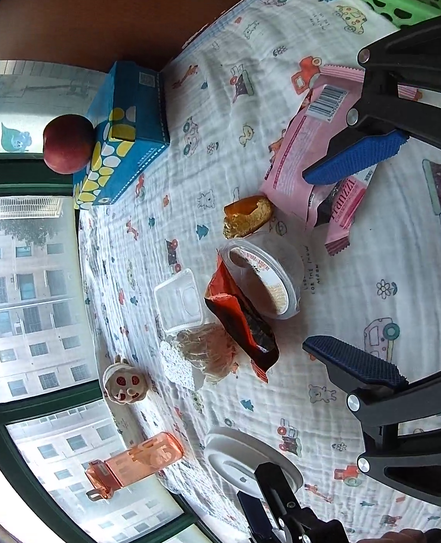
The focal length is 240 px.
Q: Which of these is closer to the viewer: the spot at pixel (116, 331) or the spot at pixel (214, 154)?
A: spot at pixel (214, 154)
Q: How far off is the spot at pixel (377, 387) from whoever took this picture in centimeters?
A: 6
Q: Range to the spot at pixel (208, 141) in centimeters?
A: 22
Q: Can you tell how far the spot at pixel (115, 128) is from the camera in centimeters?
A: 21
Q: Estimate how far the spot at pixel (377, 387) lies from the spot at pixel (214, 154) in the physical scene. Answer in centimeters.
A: 23
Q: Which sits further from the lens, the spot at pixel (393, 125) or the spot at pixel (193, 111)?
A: spot at pixel (193, 111)
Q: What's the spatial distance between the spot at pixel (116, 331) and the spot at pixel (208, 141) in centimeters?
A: 44
